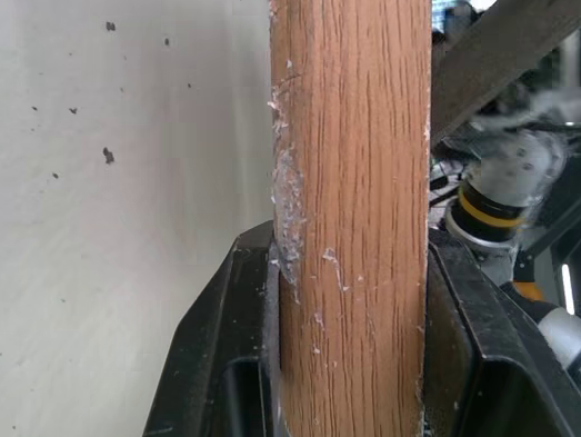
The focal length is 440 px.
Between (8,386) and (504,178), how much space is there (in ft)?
1.013

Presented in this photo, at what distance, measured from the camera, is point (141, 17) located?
15.9 cm

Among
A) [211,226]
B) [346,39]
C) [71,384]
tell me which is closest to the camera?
[346,39]

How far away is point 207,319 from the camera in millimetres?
67

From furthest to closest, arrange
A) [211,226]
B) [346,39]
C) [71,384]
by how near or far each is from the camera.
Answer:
[211,226] > [71,384] > [346,39]

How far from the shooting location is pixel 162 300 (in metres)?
0.166

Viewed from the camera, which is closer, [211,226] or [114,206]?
[114,206]

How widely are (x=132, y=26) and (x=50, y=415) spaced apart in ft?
0.412

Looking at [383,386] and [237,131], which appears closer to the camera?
[383,386]

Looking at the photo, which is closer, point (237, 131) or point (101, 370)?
point (101, 370)

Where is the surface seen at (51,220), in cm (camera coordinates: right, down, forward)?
(-6.5, 0.1, 12.0)

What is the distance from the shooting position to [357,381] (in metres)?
0.075

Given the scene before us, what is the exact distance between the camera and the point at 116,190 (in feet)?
0.474

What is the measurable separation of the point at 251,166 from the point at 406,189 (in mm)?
184

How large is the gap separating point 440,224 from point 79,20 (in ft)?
1.022

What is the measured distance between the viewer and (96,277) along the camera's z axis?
0.135 m

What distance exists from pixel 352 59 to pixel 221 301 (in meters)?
0.044

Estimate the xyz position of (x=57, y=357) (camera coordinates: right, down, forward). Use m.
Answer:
(-0.063, 0.038, 0.119)

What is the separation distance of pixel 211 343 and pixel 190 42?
161 mm

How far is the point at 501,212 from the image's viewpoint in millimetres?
327

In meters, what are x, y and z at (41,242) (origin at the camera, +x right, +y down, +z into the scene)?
(-0.066, 0.006, 0.117)

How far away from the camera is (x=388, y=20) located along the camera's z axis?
0.068 meters

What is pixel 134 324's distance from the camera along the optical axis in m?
0.150
